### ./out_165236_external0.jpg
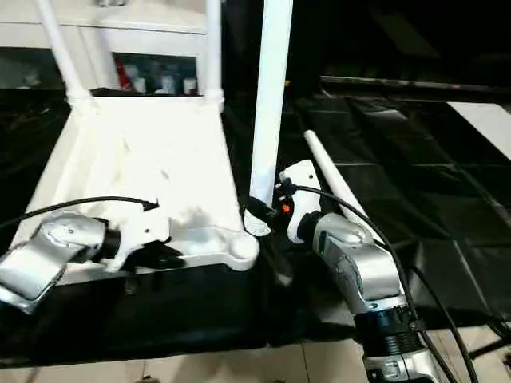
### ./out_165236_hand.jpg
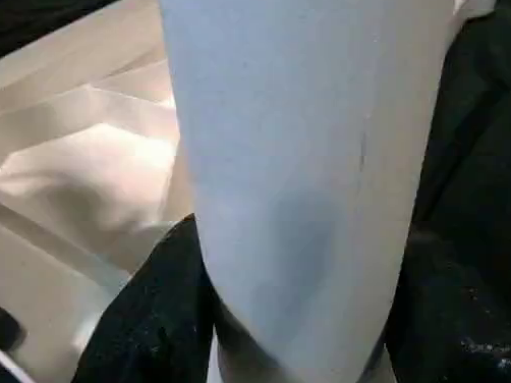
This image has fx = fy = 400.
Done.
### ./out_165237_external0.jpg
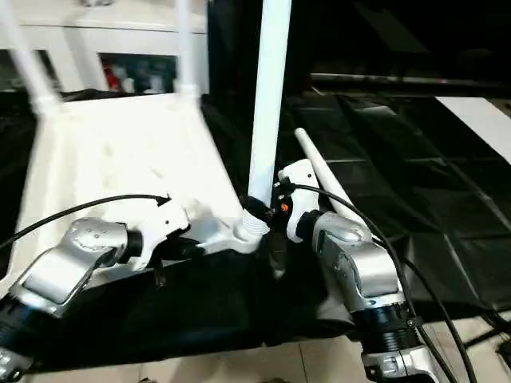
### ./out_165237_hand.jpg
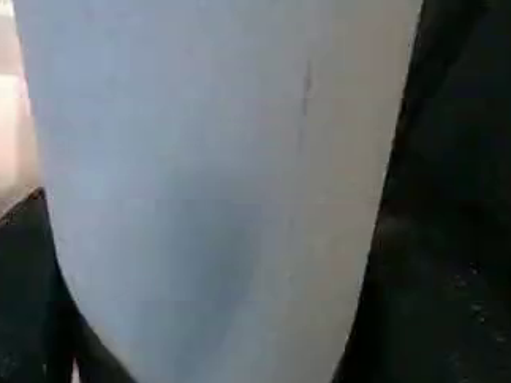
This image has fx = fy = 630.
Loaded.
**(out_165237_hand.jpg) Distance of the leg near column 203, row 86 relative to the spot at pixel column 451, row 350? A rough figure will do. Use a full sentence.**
A straight line from the spot at pixel column 451, row 350 to the leg near column 203, row 86 would be 4 cm long.

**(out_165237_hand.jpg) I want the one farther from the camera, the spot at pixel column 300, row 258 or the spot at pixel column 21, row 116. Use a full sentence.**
Between the spot at pixel column 300, row 258 and the spot at pixel column 21, row 116, the object deeper in the scene is the spot at pixel column 21, row 116.

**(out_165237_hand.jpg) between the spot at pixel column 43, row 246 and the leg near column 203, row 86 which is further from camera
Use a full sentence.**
Between the spot at pixel column 43, row 246 and the leg near column 203, row 86, the object deeper in the scene is the spot at pixel column 43, row 246.

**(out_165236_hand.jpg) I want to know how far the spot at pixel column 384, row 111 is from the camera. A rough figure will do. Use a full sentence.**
The camera's distance to the spot at pixel column 384, row 111 comes out to 5 cm.

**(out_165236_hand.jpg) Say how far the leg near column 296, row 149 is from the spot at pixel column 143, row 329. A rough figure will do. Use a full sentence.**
distance from the leg near column 296, row 149 to the spot at pixel column 143, row 329 is roughly 4 cm

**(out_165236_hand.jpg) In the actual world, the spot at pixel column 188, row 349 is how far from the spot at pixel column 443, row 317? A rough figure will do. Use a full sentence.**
Between the spot at pixel column 188, row 349 and the spot at pixel column 443, row 317, the distance is 4 cm.

